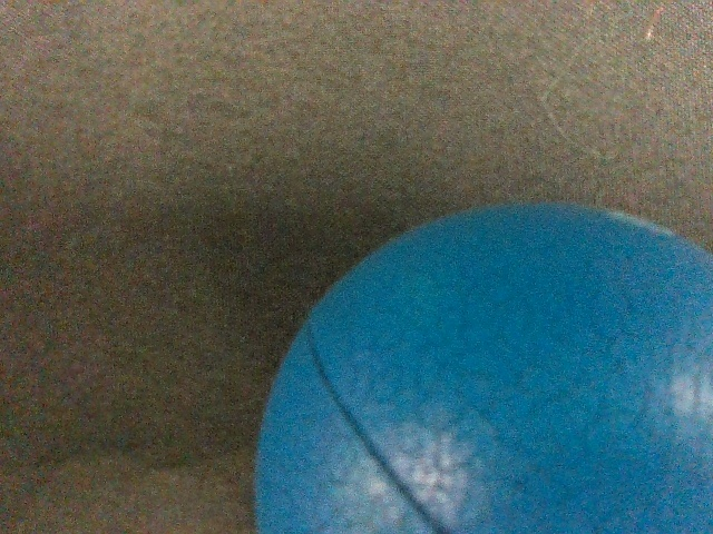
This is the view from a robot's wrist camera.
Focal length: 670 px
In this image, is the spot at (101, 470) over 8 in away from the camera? no
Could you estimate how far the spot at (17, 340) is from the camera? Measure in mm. Close to 111 mm.
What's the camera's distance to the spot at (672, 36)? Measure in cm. The depth is 11.0 cm.
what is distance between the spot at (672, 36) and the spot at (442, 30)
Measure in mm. Approximately 37 mm.
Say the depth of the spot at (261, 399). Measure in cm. Its depth is about 11.1 cm.
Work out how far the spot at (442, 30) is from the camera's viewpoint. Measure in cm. Roughly 11.0 cm from the viewpoint.
